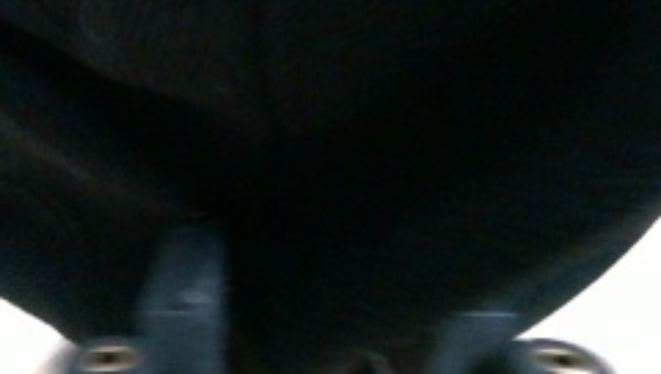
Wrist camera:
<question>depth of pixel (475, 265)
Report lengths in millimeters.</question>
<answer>78 mm</answer>
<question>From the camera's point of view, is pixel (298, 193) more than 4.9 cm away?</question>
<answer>Yes</answer>
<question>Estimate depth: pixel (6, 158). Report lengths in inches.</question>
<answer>3.1 in</answer>
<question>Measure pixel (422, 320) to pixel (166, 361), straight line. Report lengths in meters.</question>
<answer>0.035 m</answer>
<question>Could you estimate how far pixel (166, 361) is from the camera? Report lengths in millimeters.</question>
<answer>69 mm</answer>
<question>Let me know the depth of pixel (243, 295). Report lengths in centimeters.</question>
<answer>9.0 cm</answer>
